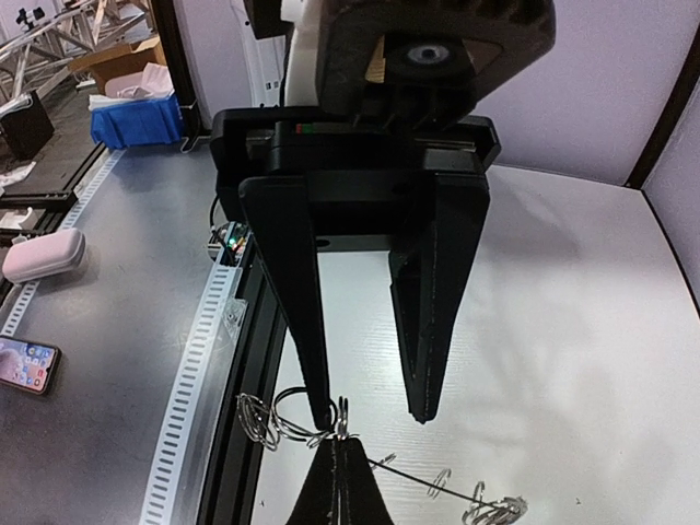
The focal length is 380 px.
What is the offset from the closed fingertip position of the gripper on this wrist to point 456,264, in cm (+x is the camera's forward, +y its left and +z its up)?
(1.9, -3.6, 5.2)

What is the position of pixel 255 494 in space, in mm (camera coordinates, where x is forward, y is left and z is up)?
(342, 91, -247)

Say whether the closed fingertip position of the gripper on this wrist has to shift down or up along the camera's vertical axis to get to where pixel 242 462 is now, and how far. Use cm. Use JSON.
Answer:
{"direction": "down", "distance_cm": 16.6}

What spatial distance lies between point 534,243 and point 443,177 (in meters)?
0.525

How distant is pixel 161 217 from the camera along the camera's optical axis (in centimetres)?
59.6

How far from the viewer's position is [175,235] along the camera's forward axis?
0.568m

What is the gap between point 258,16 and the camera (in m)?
0.178

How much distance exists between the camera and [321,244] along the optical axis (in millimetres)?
159

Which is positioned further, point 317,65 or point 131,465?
point 131,465

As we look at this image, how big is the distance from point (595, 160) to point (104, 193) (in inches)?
41.19

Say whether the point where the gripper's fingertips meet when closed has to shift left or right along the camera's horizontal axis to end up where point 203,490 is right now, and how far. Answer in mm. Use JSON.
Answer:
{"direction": "left", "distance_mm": 150}

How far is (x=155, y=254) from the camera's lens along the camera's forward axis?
546 mm

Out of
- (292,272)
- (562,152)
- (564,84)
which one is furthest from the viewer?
(562,152)

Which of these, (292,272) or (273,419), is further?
(273,419)

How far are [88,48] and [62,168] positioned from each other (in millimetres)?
2159

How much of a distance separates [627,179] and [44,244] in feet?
4.012

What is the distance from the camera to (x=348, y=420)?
39.3cm

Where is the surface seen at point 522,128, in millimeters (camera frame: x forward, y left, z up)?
(655, -362, 269)

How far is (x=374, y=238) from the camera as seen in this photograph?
0.509 feet

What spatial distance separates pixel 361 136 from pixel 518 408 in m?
0.409

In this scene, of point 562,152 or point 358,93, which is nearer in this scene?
point 358,93

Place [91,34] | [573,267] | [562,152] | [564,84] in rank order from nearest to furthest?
[573,267], [564,84], [562,152], [91,34]

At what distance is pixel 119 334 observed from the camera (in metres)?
0.458

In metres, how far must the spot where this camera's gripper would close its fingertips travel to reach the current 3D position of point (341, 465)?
0.018

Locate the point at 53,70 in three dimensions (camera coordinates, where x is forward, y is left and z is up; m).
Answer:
(2.764, 3.017, 2.028)

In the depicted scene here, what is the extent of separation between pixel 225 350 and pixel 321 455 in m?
0.396

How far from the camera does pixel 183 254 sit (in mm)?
545
